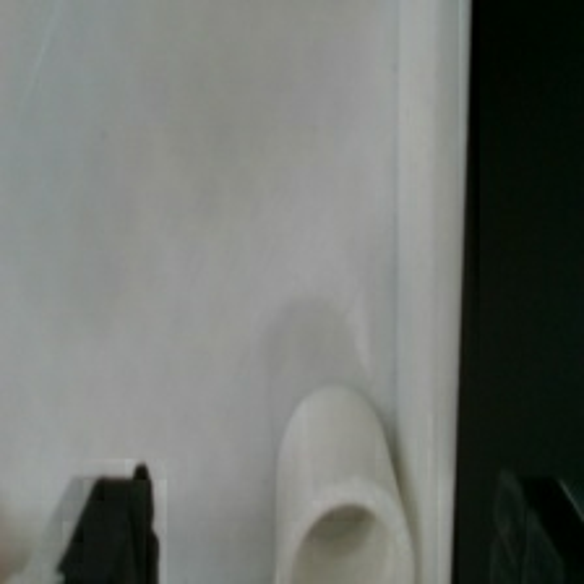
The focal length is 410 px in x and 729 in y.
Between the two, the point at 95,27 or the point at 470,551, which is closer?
the point at 95,27

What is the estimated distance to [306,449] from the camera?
110mm

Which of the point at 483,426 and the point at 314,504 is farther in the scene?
the point at 483,426

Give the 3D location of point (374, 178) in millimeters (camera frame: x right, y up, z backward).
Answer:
(21, 16, -109)

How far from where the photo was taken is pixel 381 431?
0.388 feet

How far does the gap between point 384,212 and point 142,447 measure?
78 mm

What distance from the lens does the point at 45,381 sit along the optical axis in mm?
114

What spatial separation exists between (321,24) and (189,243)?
4.7 cm

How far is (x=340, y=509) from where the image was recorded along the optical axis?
4.85 inches

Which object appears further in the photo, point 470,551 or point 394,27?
point 470,551

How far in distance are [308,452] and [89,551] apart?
5.6 centimetres

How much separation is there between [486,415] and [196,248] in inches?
3.58

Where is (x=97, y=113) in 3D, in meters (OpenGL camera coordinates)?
(-0.049, 0.024, -0.102)

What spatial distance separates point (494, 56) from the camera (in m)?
0.11

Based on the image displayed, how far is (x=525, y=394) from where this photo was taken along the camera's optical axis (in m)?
0.13

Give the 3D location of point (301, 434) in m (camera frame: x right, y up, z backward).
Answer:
(0.001, -0.023, -0.115)

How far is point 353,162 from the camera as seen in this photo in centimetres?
10.8

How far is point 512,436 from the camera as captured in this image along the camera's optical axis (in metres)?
0.13

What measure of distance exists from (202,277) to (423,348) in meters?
0.06

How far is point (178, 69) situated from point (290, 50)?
1.09 inches

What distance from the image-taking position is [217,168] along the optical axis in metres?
0.11
